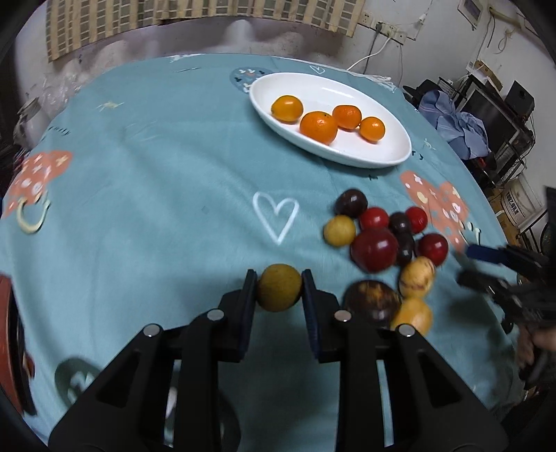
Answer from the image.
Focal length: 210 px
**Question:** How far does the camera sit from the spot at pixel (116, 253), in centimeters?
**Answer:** 14 cm

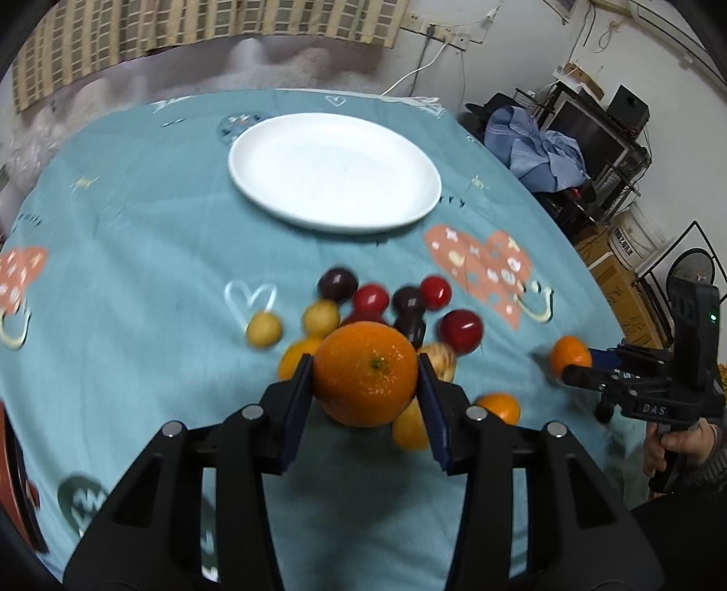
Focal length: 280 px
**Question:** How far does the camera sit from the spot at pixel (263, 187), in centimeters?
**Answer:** 27 cm

